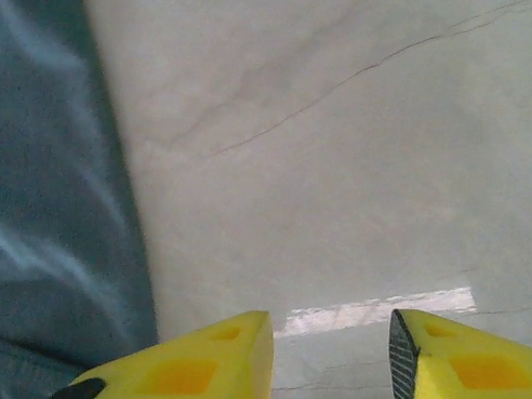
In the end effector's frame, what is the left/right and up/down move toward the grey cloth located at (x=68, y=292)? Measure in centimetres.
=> It's 10.5 cm left and 4.6 cm down in the gripper's frame.
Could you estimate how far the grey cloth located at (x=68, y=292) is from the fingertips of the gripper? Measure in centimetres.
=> Something like 13.1 cm.
